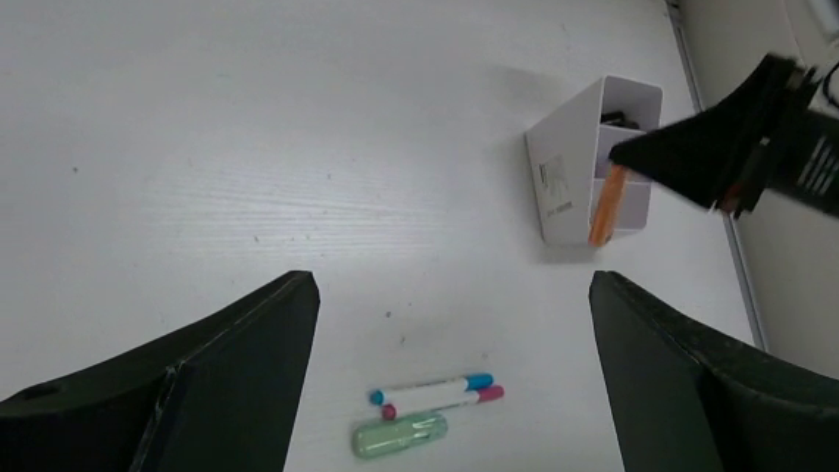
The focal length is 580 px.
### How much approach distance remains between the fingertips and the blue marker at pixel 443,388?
That'd be 12.7 cm.

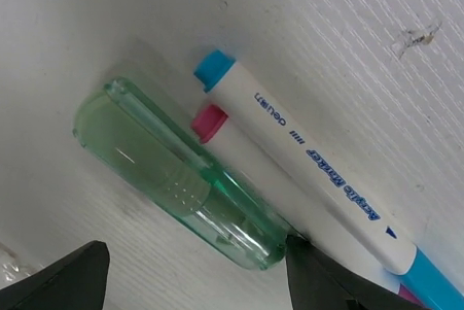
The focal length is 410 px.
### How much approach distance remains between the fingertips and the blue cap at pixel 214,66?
That'd be 2.2 cm.

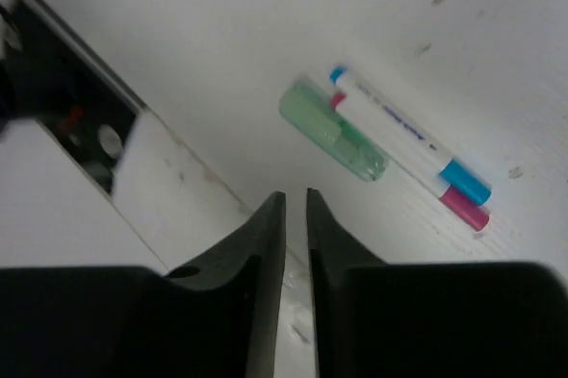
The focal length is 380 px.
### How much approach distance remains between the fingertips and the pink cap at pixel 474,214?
That'd be 3.2 cm.

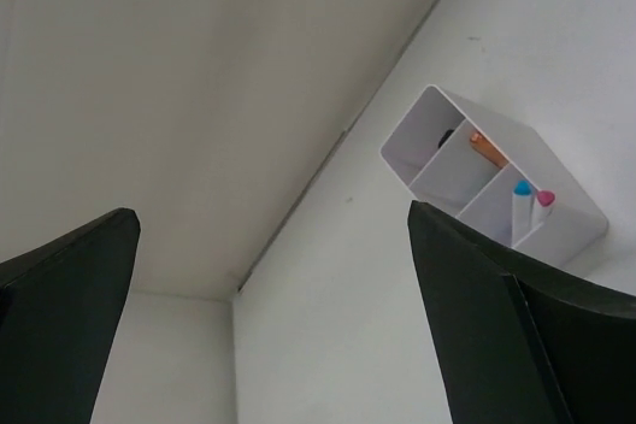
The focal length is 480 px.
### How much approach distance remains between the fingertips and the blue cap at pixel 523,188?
That'd be 13.6 cm.

